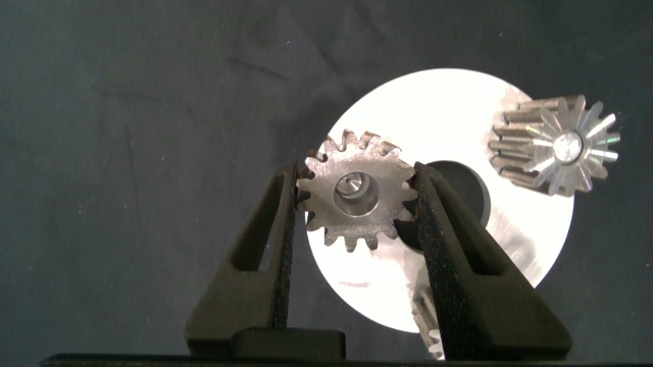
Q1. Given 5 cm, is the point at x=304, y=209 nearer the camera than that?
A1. No

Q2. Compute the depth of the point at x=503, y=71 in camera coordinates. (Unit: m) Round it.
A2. 0.16

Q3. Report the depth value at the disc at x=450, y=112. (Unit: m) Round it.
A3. 0.16

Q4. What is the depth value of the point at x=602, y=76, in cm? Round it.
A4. 17

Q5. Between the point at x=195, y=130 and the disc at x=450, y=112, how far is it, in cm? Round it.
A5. 13

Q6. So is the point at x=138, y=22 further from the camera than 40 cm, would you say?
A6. No

